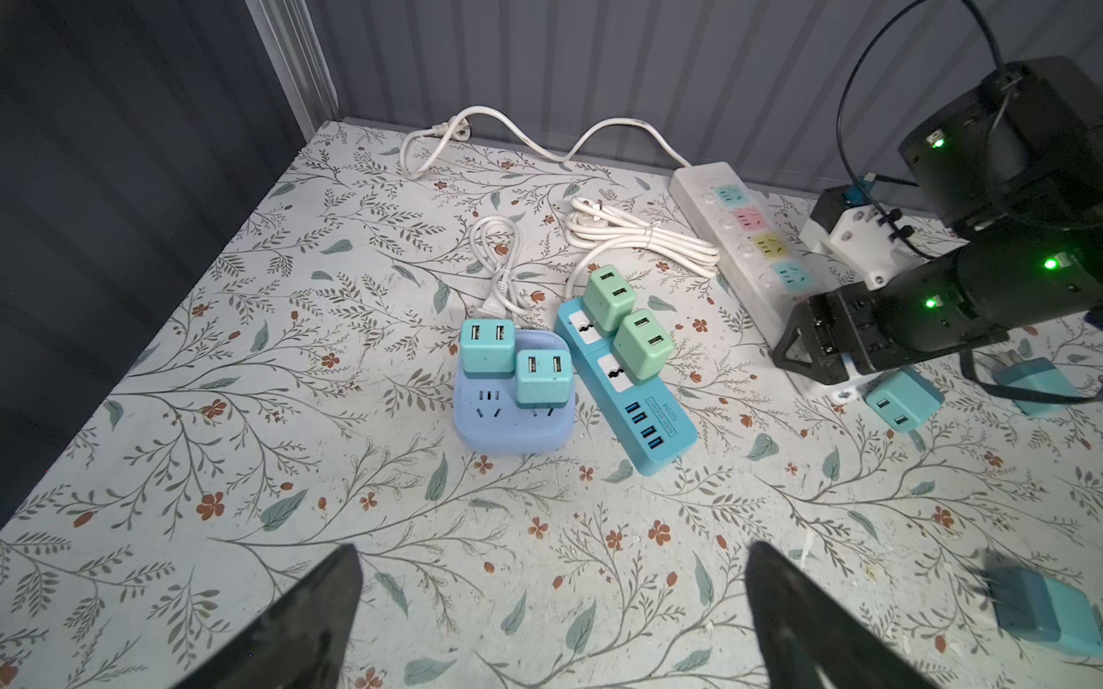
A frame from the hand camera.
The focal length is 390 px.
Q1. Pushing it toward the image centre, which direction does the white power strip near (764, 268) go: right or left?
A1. Left.

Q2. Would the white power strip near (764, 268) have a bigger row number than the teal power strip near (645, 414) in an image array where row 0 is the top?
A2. No.

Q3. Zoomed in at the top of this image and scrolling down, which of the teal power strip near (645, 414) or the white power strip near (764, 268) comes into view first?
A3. The white power strip.

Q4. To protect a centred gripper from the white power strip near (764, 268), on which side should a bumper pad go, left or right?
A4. Right.

